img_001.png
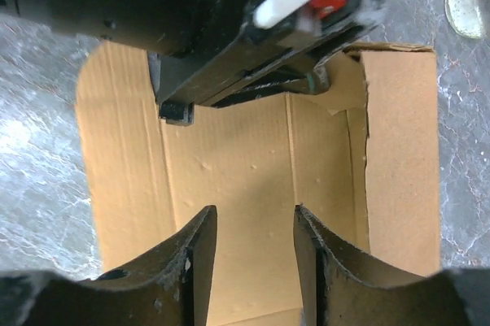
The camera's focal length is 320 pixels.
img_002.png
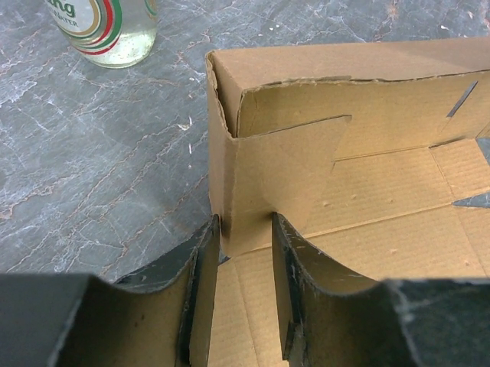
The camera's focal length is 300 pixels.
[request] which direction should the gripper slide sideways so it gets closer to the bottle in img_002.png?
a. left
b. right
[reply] a
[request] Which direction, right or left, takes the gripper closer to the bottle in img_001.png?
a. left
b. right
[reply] b
